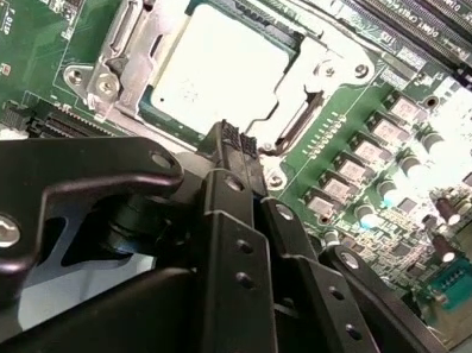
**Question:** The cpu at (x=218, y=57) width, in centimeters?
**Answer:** 4.4 cm

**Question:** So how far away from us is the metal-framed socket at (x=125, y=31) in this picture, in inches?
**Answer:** 6.6 in

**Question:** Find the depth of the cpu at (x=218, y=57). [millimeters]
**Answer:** 171 mm

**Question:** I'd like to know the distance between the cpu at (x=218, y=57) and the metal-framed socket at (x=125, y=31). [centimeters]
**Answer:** 3.5 cm

